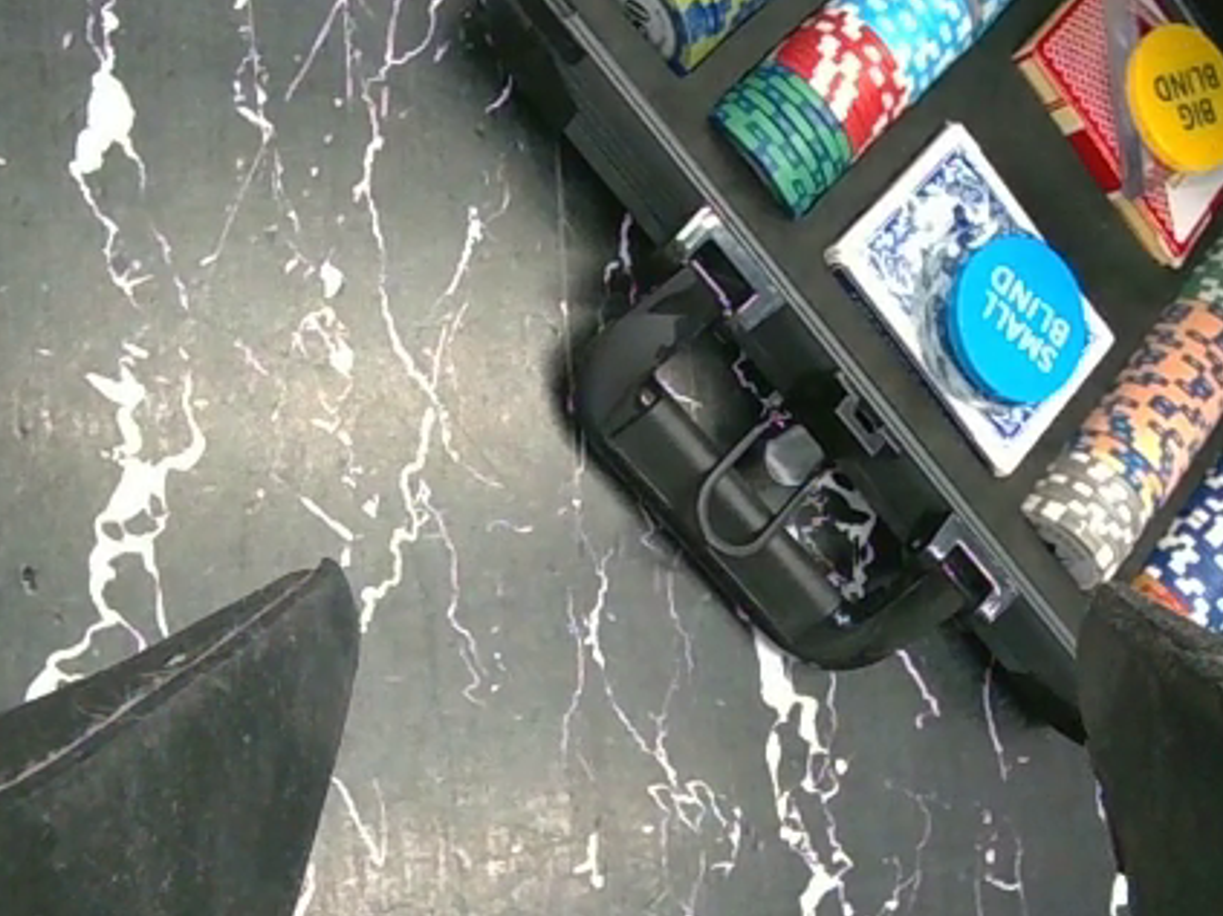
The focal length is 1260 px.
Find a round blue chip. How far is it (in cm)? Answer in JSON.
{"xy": [1016, 327], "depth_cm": 38.0}
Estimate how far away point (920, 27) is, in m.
0.374
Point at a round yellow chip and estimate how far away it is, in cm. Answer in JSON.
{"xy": [1178, 76], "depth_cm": 41.7}
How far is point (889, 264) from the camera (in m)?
0.371
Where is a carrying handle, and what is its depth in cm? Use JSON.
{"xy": [683, 478], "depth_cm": 37.4}
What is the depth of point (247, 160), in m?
0.338
